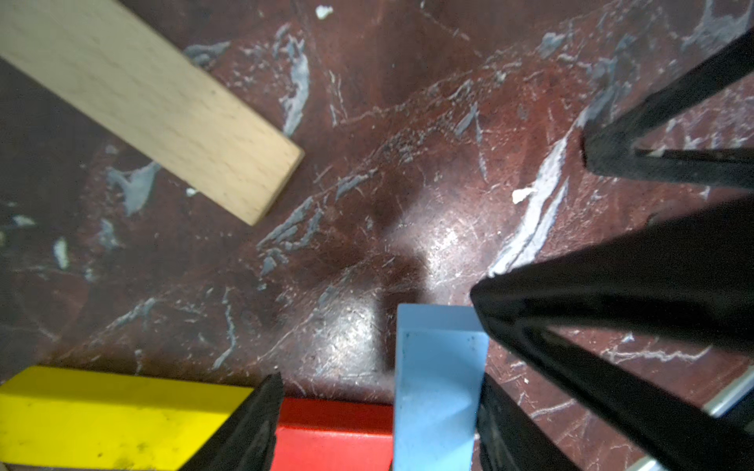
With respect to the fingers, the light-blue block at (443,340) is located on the right.
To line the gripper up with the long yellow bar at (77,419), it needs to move 11cm left.
